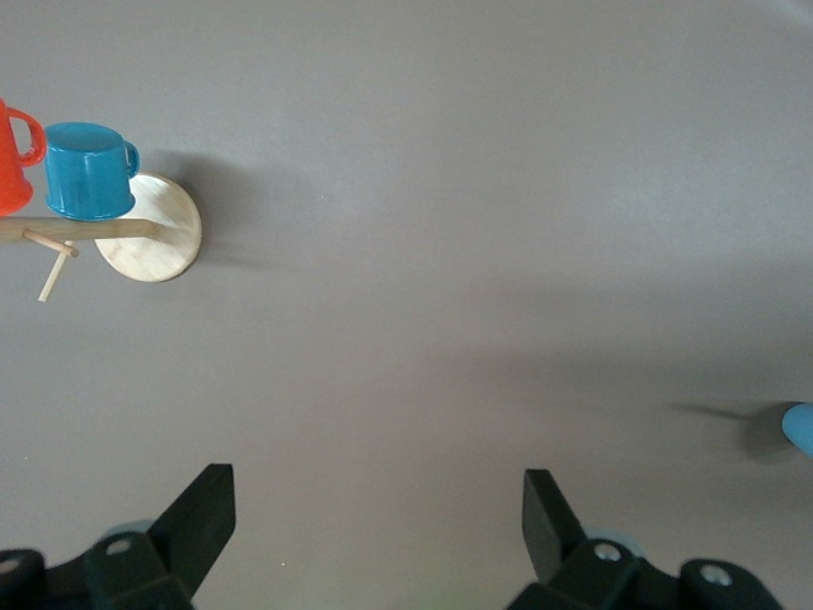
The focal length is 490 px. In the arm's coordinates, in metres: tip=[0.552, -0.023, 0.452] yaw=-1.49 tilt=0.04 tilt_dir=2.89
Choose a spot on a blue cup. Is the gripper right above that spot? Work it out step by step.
Blue cup: pixel (92, 164)
Where the gripper would land: (407, 314)
Error right in the image ~ -0.279 m
Error up in the image ~ 0.164 m
Image right, in the arm's axes = (cos(yaw), sin(yaw)) = (cos(-1.49), sin(-1.49)) = (0.081, -0.997)
Image up, in the arm's axes = (-sin(yaw), cos(yaw)) = (0.997, 0.081)
Move = error right * image right + error up * image up = -0.279 * (0.081, -0.997) + 0.164 * (0.997, 0.081) = (0.141, 0.291) m
New position = tip + move = (0.552, -0.023) + (0.141, 0.291) = (0.693, 0.268) m
Length of the move = sqrt(0.141**2 + 0.291**2) = 0.323 m
Lined up (within 0.02 m)? 0.323 >= 0.02, so no
